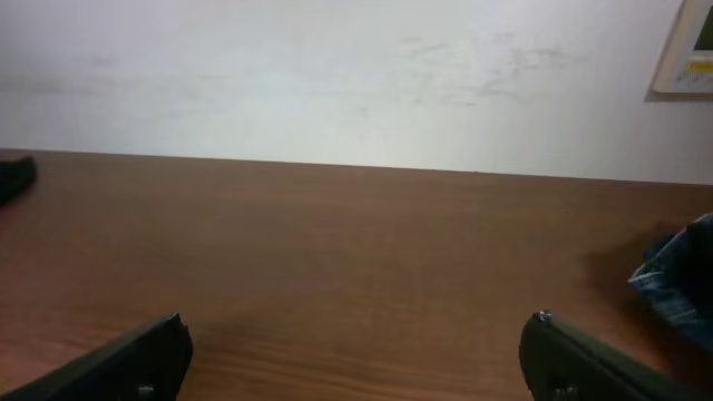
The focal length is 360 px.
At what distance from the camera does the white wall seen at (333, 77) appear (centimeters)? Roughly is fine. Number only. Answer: 57
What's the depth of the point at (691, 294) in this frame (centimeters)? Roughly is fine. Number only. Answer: 28
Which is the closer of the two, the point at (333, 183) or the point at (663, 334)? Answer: point at (663, 334)
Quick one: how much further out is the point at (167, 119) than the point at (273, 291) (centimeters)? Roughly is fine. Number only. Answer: 30
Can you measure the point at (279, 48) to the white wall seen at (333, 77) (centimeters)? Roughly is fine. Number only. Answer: 10
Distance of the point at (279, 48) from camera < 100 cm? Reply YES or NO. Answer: YES
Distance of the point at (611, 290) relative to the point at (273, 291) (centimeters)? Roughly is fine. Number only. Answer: 33
